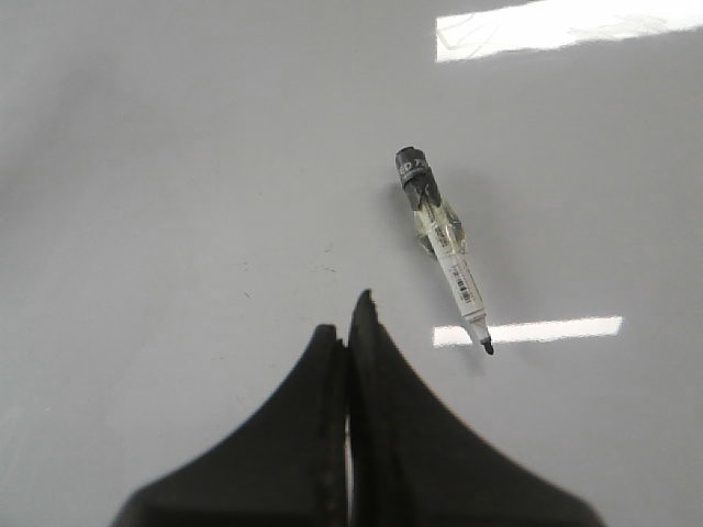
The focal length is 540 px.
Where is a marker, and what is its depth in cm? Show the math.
Pixel: (437, 225)
Edge pixels: (397, 153), (485, 316)
Span in the image = sqrt((485 - 397)**2 + (316 - 153)**2) = 185 px
True span ~ 11.4 cm
Distance = focal length * true span / span in the image = 540 * 11.4 / 185 = 33.3 cm
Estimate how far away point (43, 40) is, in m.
0.418
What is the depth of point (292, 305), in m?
0.352
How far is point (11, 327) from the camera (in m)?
0.361
